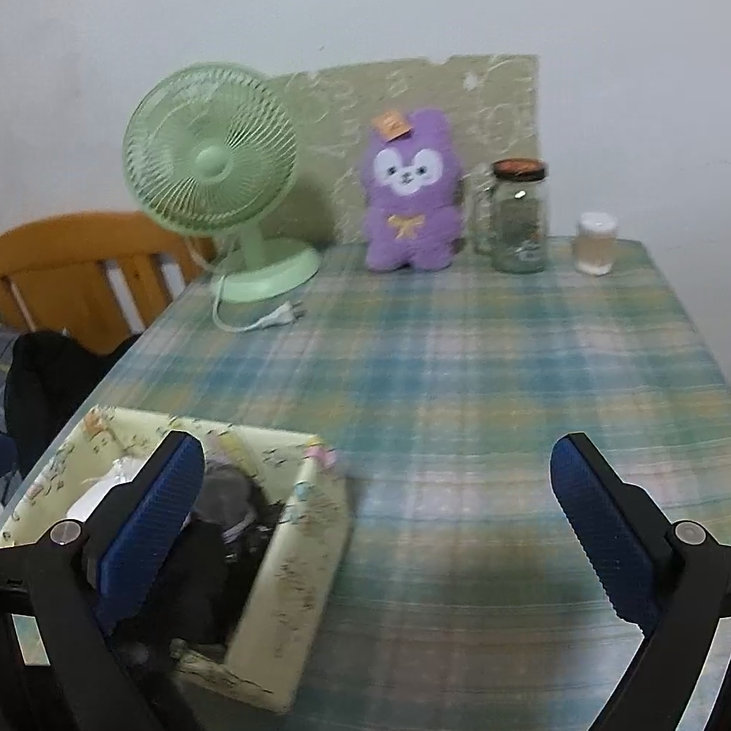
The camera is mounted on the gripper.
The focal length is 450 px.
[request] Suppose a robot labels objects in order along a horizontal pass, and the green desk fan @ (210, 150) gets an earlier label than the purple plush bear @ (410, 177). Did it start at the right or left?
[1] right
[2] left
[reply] [2]
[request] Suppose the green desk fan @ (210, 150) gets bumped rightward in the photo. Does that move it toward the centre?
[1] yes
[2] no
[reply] [1]
